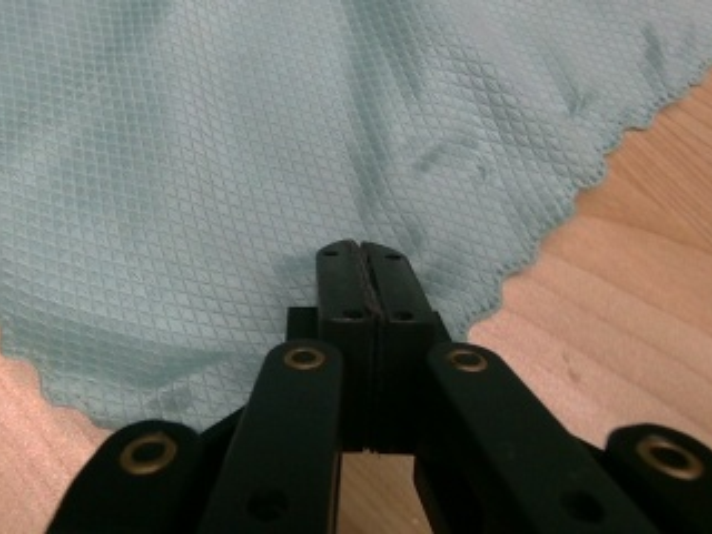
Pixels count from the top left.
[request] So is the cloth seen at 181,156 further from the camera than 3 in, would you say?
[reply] Yes.
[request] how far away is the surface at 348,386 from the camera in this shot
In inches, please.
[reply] 3.1 in.
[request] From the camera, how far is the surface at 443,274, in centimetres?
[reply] 12.0 cm.
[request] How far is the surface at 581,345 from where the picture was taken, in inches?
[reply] 4.7 in.
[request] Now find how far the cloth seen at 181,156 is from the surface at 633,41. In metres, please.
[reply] 0.139 m.
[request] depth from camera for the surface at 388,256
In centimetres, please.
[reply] 9.9 cm.
